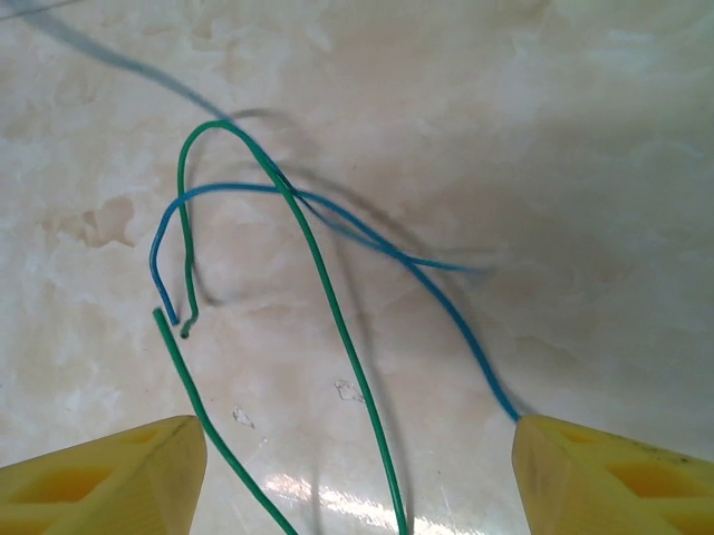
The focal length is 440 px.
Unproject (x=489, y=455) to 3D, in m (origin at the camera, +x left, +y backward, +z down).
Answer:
(-0.044, -0.145, 0.061)

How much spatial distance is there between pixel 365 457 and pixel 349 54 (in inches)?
6.31

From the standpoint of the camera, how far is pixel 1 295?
26.4 cm

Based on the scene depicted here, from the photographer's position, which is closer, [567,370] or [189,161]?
[567,370]

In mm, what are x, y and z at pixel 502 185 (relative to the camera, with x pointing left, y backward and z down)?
(-50, -151, -30)

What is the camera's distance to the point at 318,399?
17.2cm

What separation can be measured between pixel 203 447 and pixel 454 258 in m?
0.101

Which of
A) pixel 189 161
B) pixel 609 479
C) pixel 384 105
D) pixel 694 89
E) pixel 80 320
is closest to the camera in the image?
pixel 609 479

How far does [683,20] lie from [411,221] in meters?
0.104

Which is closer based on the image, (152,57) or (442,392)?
(442,392)

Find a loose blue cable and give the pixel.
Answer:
(446, 301)

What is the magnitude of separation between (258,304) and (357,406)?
60 millimetres

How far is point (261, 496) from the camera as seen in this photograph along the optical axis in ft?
0.581

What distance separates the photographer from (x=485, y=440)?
146 millimetres

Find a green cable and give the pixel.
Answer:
[340, 323]

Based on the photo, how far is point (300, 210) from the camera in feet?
0.601

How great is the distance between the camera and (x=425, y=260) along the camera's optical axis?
16.0 centimetres

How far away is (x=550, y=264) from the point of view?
0.469ft

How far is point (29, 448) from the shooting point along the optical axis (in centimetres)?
24.0
